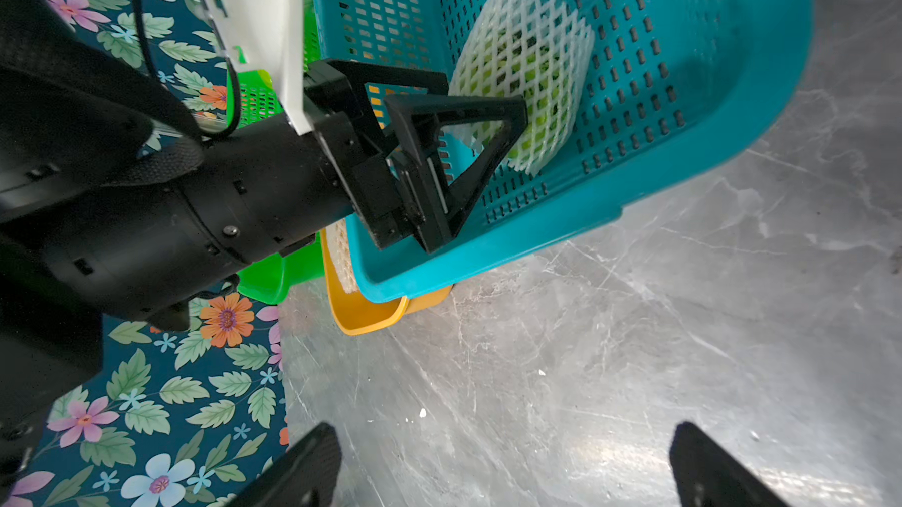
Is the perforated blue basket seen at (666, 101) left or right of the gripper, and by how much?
right 4.0 in
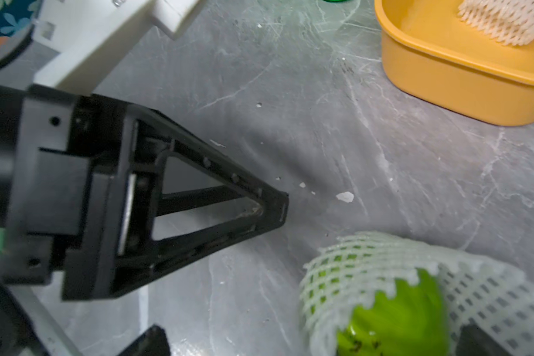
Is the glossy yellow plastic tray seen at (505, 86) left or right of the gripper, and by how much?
right 5.2 in
